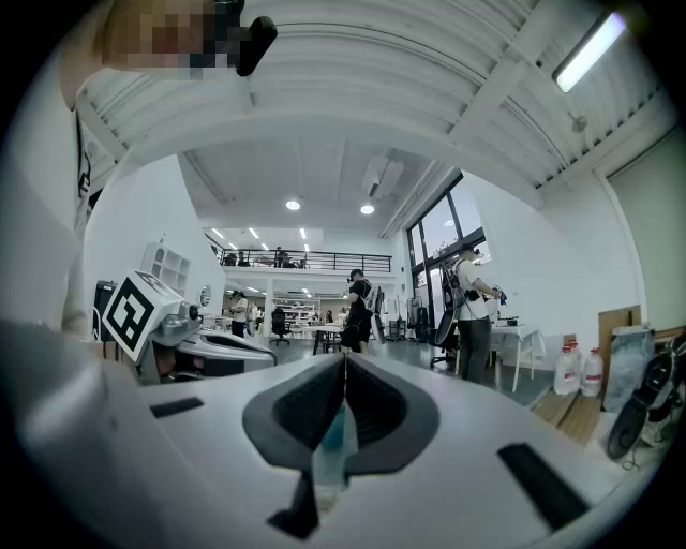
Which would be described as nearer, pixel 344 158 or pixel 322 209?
pixel 344 158

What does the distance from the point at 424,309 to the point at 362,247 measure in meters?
4.135

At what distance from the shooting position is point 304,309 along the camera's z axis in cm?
684.9

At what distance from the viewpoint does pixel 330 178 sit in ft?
17.950

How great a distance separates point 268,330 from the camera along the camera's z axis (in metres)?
5.863

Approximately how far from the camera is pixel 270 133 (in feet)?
3.687

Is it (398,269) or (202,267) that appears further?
(398,269)

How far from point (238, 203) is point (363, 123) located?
7.702m

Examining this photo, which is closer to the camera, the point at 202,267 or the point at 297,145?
the point at 202,267

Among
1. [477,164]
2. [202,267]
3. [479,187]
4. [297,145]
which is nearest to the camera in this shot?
[477,164]

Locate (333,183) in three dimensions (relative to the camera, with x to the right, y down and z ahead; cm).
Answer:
(-48.0, -345.8, 569.7)

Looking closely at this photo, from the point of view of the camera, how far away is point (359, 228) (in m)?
7.816

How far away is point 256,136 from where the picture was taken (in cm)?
115.8

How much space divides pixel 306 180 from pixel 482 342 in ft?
22.015

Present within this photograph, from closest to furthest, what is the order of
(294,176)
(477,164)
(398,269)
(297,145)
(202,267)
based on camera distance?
(477,164) → (202,267) → (297,145) → (294,176) → (398,269)

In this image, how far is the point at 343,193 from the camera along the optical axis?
611.4 cm

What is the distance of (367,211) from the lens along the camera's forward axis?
6.358m

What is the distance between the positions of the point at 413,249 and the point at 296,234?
223.62 inches

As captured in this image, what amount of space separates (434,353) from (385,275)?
4247 mm

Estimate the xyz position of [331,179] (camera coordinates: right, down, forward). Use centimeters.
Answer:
(-54.9, -353.6, 551.5)

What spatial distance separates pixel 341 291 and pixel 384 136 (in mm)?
6713

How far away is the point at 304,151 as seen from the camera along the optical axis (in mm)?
4430

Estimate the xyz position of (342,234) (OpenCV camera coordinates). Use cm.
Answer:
(-19.6, -196.4, 777.5)
